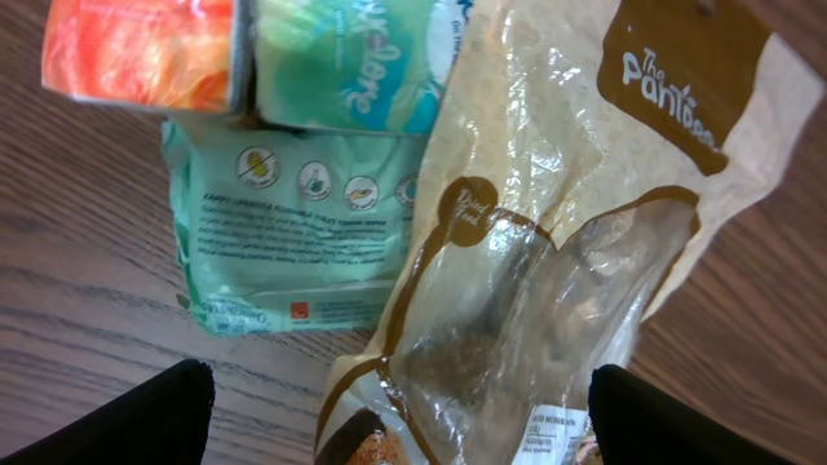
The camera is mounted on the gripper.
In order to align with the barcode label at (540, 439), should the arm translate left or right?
Going by the photo, right.
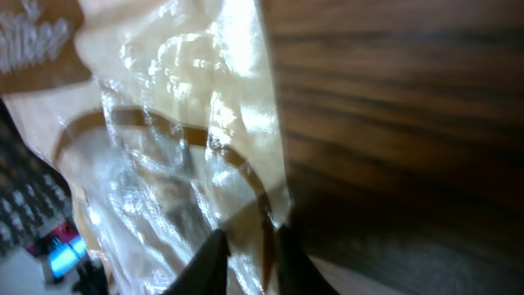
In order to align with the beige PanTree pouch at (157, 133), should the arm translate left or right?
Going by the photo, left.
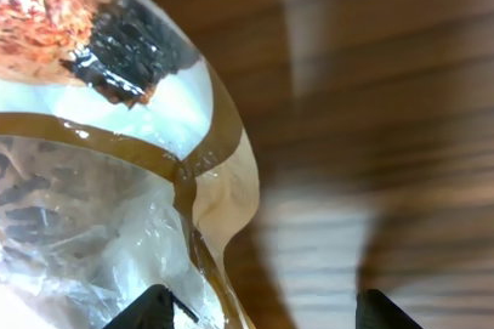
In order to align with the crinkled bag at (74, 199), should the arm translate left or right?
Going by the photo, left.
